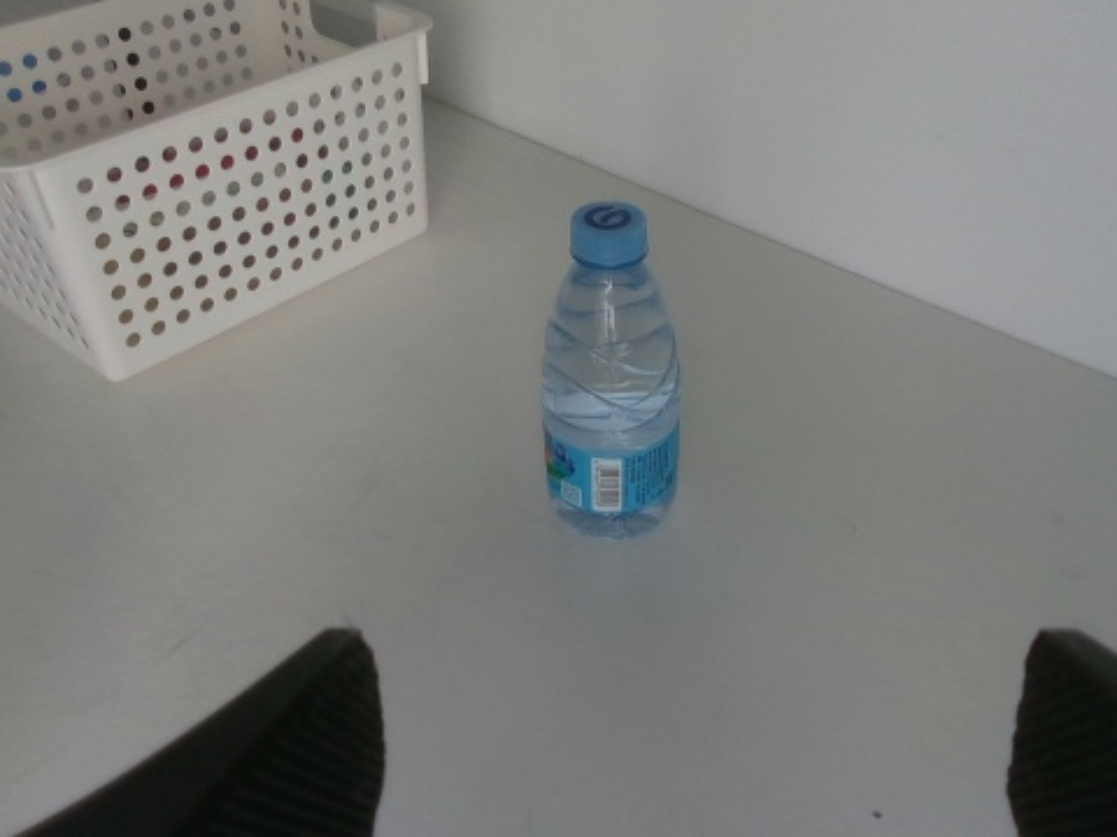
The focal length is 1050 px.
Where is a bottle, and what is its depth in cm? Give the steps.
Position in the image: (610, 370)
Endpoints: (543, 369), (678, 369)
Span in the image = 678 - 543 = 135 px
Actual span ≈ 6.0 cm
Depth = focal length · actual span / span in the image = 1050 · 6.0 / 135 = 46.7 cm
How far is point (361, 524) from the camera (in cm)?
51.4
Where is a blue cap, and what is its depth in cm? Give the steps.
Position in the image: (610, 229)
Endpoints: (571, 235), (645, 235)
Span in the image = 645 - 571 = 74 px
Actual span ≈ 3.0 cm
Depth = focal length · actual span / span in the image = 1050 · 3.0 / 74 = 42.6 cm
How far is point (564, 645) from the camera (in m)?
0.47
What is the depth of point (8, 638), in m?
0.45
